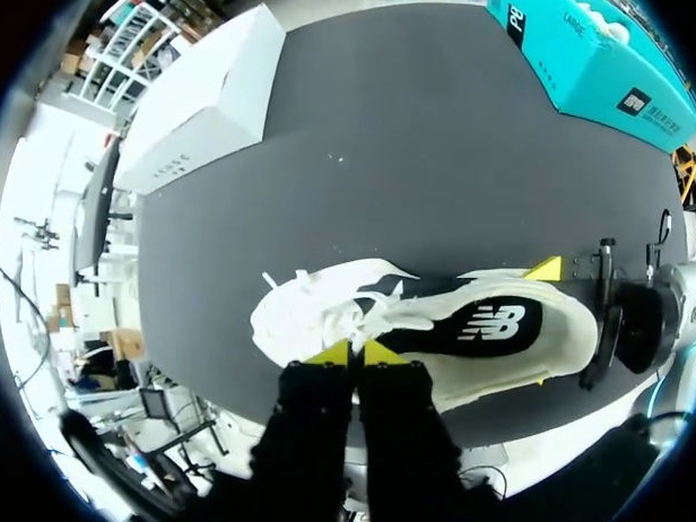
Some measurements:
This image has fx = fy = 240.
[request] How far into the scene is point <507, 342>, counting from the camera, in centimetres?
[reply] approx. 15.9cm
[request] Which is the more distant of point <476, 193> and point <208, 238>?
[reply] point <208, 238>
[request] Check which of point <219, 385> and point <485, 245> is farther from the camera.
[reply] point <219, 385>
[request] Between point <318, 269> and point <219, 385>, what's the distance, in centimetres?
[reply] approx. 25.9cm
